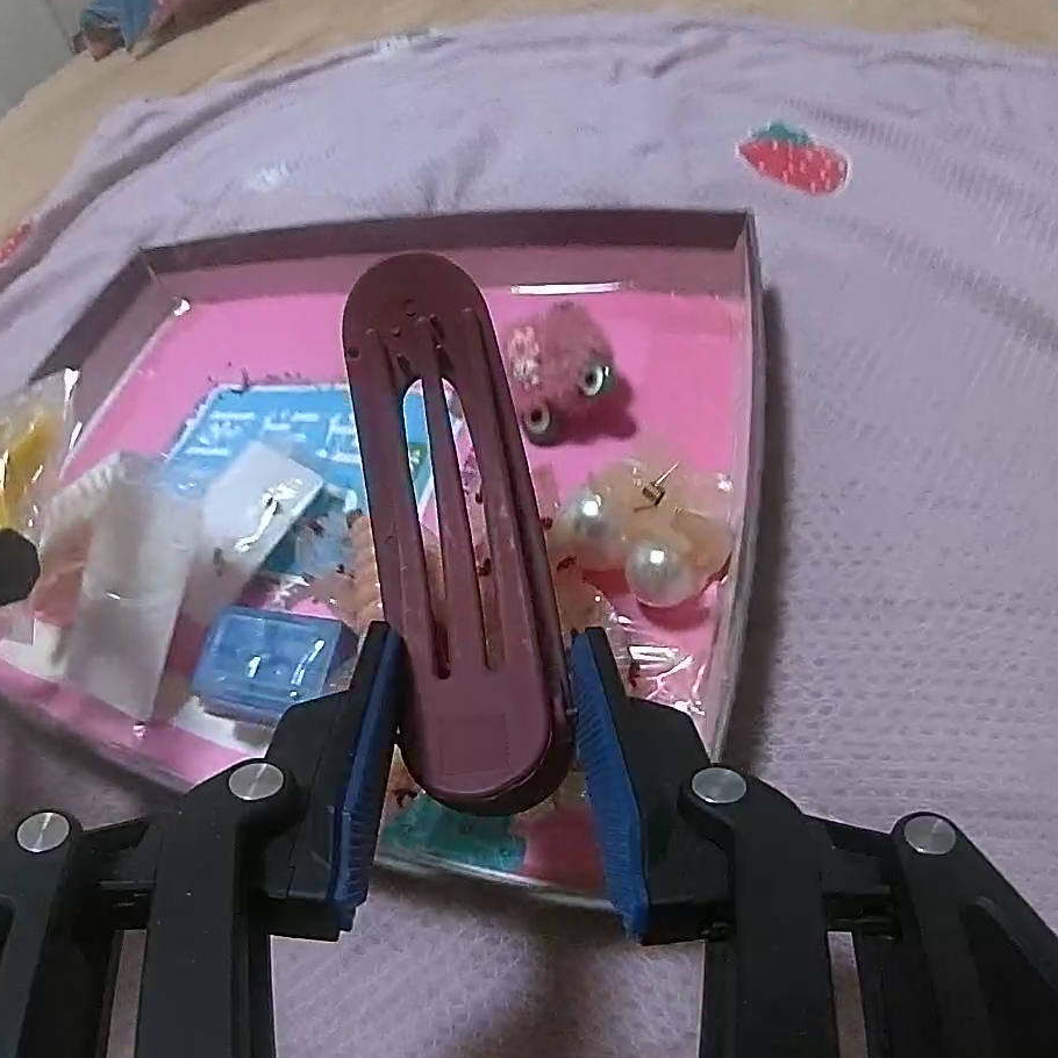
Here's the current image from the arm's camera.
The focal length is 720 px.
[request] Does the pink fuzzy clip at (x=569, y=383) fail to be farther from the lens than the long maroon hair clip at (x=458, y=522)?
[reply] no
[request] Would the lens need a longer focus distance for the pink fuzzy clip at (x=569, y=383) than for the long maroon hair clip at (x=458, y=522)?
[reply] yes
